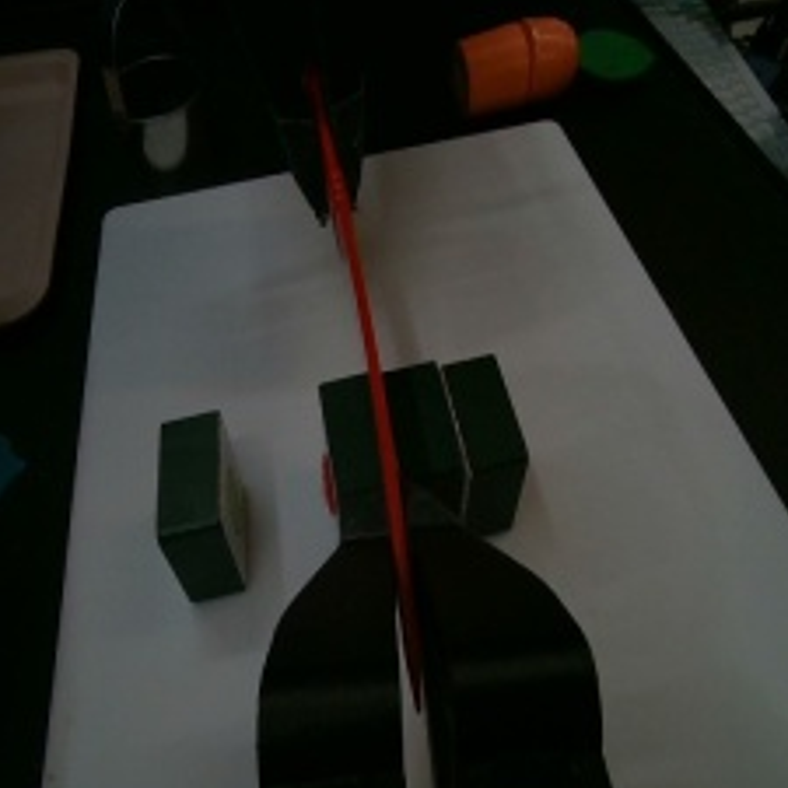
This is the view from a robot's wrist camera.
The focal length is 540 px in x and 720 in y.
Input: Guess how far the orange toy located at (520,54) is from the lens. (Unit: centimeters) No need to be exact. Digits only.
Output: 34
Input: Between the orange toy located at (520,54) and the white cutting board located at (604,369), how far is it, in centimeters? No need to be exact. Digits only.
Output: 18
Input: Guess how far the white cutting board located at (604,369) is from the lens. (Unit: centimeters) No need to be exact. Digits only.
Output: 25
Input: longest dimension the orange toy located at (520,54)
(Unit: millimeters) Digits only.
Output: 79
